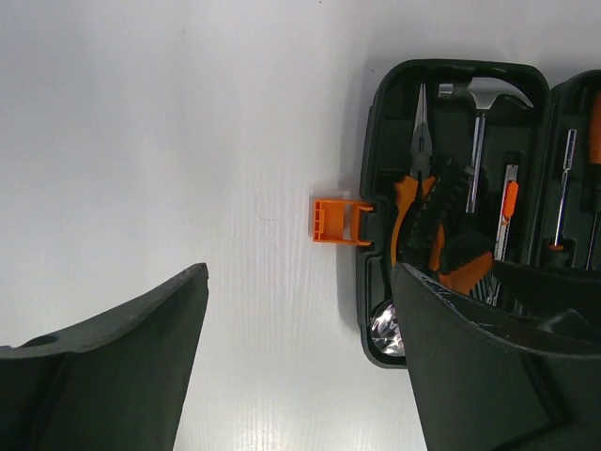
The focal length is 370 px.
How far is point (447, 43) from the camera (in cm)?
29.7
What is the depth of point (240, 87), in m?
0.285
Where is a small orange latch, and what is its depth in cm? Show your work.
Location: (331, 211)
Edge pixels: (340, 242), (344, 199)
Apparent size = sqrt((344 - 340)**2 + (242 - 199)**2) = 43 px
Actual size ~ 3.8 cm
Distance from the camera = focal length * actual size / apparent size = 370 * 3.8 / 43 = 32.7 cm
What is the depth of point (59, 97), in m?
0.268
